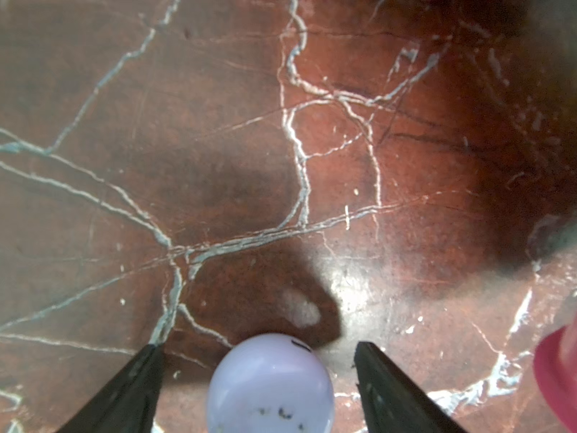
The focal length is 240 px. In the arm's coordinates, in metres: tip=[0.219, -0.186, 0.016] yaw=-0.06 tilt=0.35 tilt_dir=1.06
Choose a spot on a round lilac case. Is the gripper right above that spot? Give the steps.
Round lilac case: pixel (269, 390)
Where the gripper would land: (258, 352)
Gap right in the image ~ 0.002 m
Gap up in the image ~ -0.003 m
Image right, in the arm's axes = (cos(yaw), sin(yaw)) = (cos(-0.06), sin(-0.06)) = (0.998, -0.060)
Image up, in the arm's axes = (-sin(yaw), cos(yaw)) = (0.060, 0.998)
Move = gap right * image right + gap up * image up = 0.002 * (0.998, -0.060) + (-0.003) * (0.060, 0.998) = (0.002, -0.003) m
Target = tip + move = (0.219, -0.186) + (0.002, -0.003) = (0.221, -0.189) m
Distance to move = sqrt(0.002**2 + (-0.003)**2) = 0.004 m
Lined up (within 0.02 m)? 0.004 < 0.02, so yes
